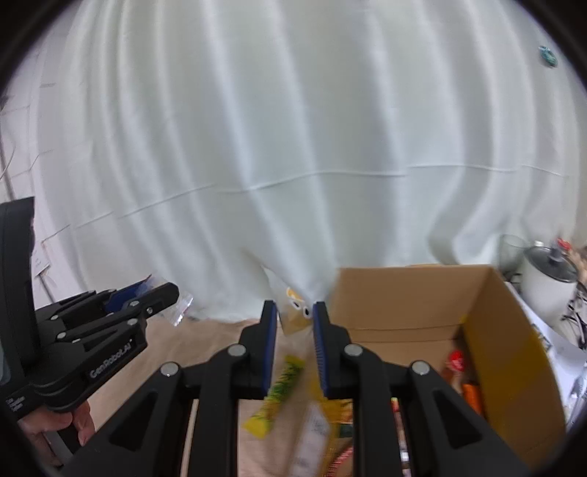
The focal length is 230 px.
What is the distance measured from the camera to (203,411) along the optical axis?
48 mm

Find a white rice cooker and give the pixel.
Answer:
(549, 283)

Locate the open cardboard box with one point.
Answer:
(514, 349)

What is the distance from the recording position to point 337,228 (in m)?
0.37

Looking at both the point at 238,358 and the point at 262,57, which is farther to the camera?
the point at 262,57

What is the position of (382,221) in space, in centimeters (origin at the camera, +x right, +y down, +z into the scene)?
(13.5, -4.3, 32.6)

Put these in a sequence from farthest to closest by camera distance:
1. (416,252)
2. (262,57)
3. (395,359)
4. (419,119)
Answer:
(416,252) > (395,359) > (419,119) > (262,57)

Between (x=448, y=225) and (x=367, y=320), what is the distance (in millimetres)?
238

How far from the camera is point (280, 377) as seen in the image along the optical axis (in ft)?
1.01

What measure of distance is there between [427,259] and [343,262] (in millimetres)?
188

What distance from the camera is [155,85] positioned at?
0.27 metres

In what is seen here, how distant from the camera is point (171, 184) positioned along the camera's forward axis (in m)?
0.37

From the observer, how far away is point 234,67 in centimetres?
24.0

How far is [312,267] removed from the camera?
381 mm

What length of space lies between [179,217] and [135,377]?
356 millimetres

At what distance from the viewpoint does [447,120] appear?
0.25 m

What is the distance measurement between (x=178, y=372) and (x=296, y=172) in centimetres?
31.1

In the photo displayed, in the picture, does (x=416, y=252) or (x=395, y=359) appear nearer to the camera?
(x=395, y=359)

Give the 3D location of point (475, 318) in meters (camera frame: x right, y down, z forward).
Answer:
(0.281, 0.107, 0.253)
